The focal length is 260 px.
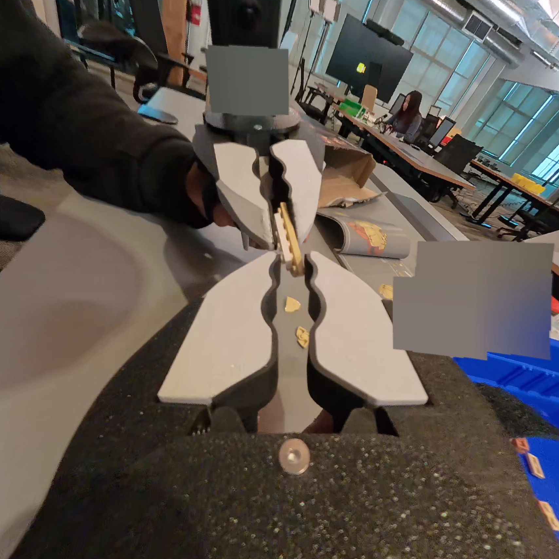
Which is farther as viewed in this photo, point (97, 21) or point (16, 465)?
point (97, 21)

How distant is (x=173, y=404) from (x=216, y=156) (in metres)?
0.155

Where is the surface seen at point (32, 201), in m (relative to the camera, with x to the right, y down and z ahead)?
(-1.208, -0.389, 1.361)

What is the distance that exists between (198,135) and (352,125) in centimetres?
395.1

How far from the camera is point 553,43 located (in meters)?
4.287

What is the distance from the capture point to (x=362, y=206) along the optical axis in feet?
1.803

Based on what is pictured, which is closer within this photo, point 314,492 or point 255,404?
point 314,492

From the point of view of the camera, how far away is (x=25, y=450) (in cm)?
13.8

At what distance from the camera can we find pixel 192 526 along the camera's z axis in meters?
0.043

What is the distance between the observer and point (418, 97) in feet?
10.086

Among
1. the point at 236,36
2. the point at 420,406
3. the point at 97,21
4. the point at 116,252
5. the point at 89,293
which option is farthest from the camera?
the point at 97,21

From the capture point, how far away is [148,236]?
27.5 cm

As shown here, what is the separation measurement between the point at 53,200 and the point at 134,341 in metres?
1.677

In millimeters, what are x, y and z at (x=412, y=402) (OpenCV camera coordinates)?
(32, 29, 62)

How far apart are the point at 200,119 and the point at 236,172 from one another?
55.6 centimetres

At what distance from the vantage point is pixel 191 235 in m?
0.297

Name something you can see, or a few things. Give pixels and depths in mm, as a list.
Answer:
- instruction booklet [363,235]: 360 mm
- open cardboard box [346,170]: 657 mm

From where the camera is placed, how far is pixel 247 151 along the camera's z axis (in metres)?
0.177
